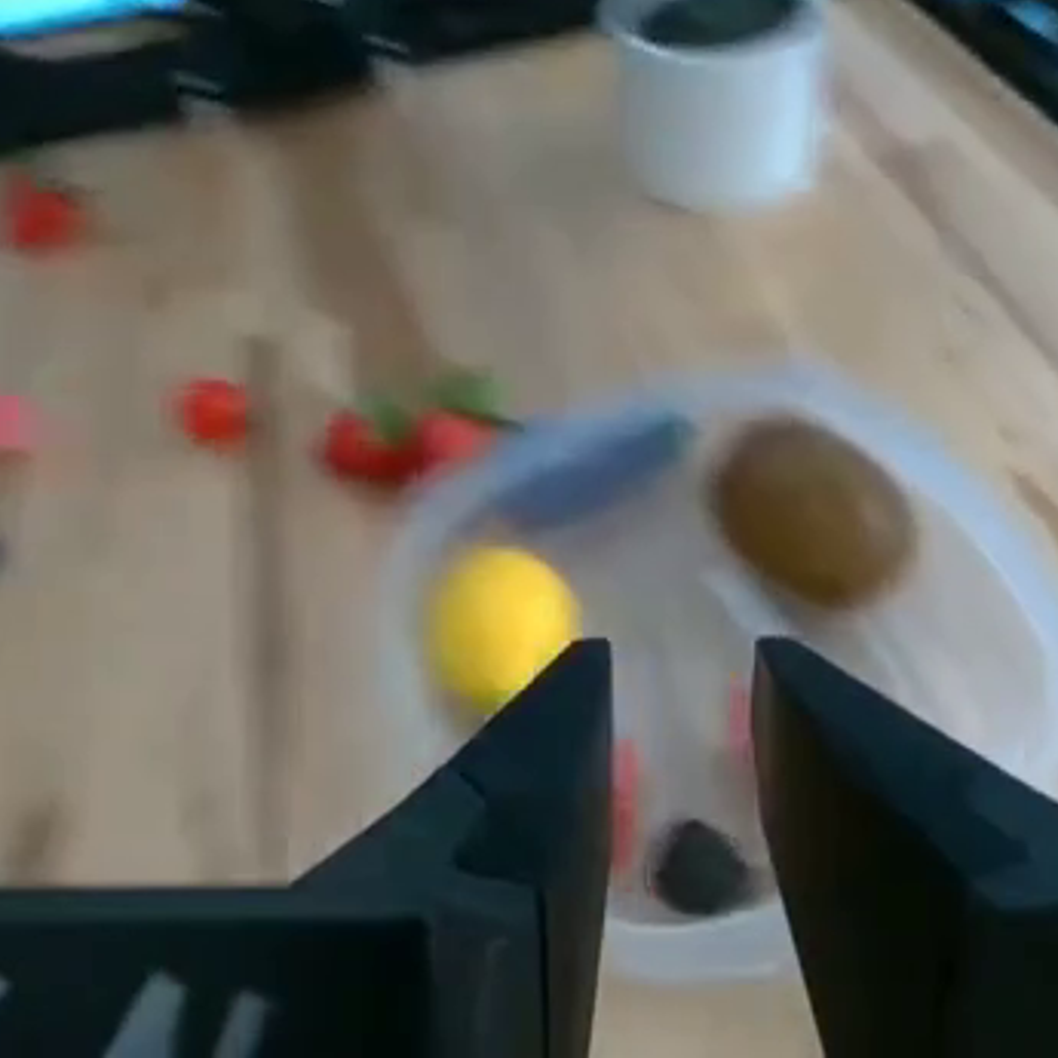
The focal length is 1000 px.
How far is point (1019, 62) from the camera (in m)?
0.526
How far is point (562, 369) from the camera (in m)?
0.407
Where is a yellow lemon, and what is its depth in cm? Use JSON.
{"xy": [504, 602], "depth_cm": 28.1}
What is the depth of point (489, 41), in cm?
60.1
